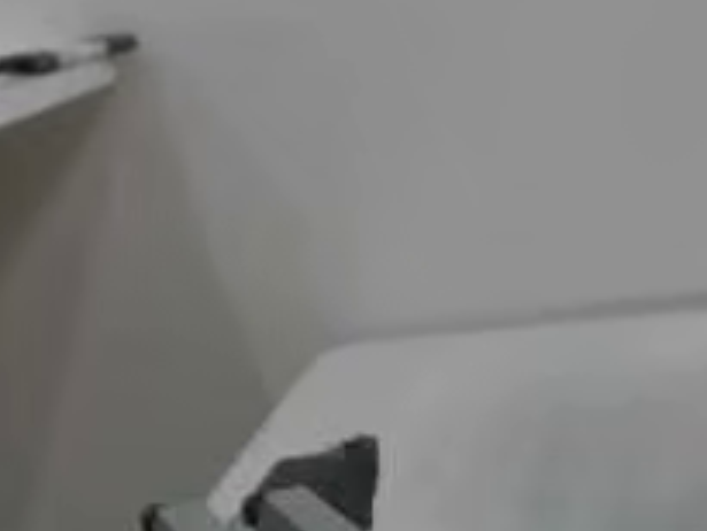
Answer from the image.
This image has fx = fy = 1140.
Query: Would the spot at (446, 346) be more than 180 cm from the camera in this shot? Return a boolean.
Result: false
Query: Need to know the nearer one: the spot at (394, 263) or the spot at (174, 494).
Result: spot at (394, 263)
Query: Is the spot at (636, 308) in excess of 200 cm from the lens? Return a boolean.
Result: false
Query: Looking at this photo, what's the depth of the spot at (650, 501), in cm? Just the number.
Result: 50.6
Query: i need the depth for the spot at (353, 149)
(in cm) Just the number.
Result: 74.1
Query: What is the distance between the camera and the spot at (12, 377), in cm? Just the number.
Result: 88.9
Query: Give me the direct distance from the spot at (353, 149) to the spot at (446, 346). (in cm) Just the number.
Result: 14.0
